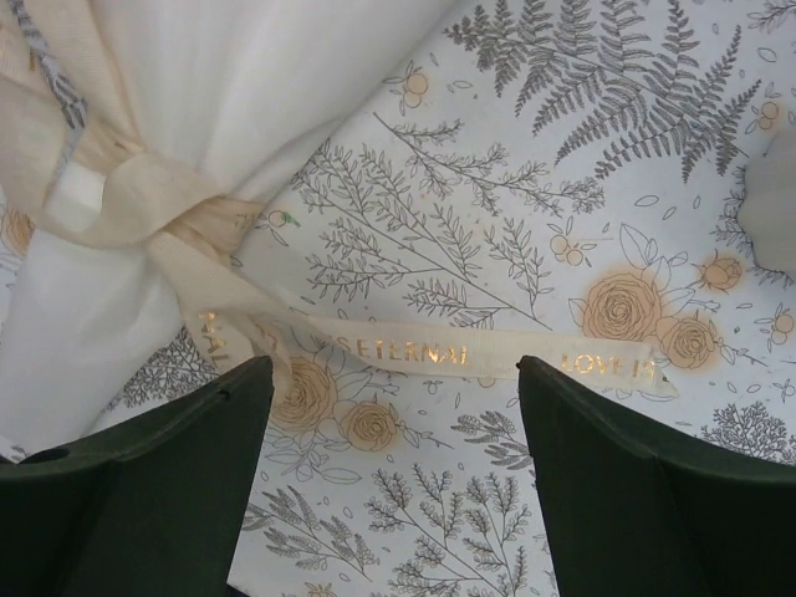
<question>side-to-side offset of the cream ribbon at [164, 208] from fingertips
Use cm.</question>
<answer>8.2 centimeters to the left</answer>
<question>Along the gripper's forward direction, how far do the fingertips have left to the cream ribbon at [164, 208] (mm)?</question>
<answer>Approx. 55 millimeters</answer>
